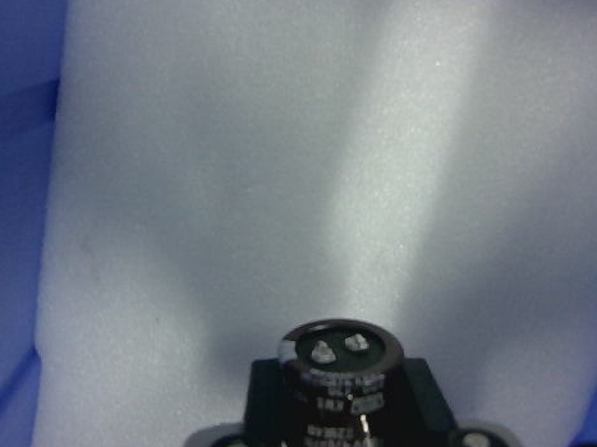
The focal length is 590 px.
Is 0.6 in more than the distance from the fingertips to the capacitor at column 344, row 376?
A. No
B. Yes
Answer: A. No
